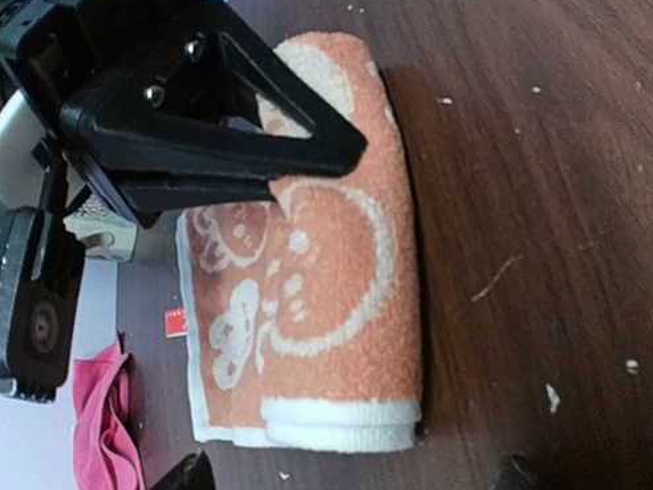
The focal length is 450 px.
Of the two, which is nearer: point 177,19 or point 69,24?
point 69,24

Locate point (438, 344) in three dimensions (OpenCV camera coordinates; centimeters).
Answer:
(3.1, 2.7, 11.8)

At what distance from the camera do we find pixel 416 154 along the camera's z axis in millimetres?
137

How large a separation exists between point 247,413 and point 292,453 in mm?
26

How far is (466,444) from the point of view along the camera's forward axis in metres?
0.10

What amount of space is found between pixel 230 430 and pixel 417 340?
0.12 meters

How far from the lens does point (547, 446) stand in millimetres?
85

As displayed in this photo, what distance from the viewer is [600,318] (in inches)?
3.20

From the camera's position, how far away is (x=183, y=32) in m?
0.13

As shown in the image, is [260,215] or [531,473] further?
[260,215]

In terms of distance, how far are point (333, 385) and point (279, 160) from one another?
0.202 ft

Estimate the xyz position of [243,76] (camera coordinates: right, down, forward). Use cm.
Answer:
(-2.9, -5.7, 14.3)

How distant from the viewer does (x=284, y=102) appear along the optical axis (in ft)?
0.43

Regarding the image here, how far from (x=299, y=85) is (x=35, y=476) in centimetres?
57.4

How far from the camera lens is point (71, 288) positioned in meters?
0.13

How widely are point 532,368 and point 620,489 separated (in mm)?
35

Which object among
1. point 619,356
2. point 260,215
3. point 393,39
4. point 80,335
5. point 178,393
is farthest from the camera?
point 80,335

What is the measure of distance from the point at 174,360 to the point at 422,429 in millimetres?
248

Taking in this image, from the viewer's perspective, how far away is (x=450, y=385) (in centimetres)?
11.2

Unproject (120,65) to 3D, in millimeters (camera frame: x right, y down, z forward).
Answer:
(-64, -55, 120)

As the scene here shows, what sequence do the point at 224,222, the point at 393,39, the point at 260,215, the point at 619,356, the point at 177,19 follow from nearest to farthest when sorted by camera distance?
the point at 619,356 → the point at 177,19 → the point at 393,39 → the point at 260,215 → the point at 224,222

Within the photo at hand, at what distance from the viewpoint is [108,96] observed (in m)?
0.11

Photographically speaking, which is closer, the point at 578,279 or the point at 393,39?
the point at 578,279
